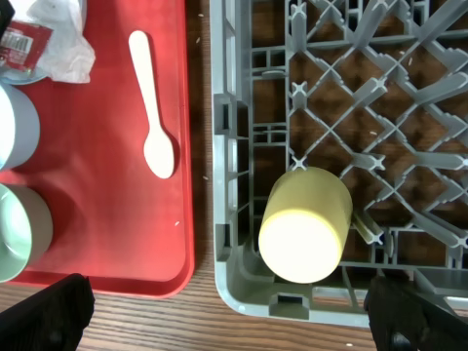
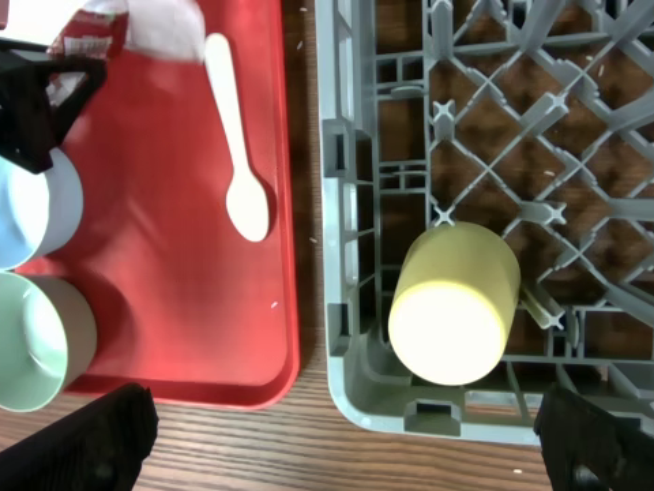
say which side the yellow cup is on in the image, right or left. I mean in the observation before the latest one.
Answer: right
